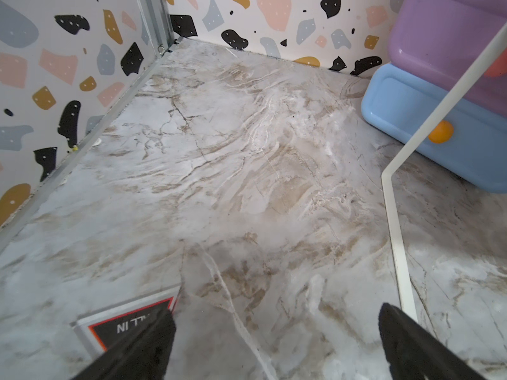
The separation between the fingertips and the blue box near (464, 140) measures 10.9 in.
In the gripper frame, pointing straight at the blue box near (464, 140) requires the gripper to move up.
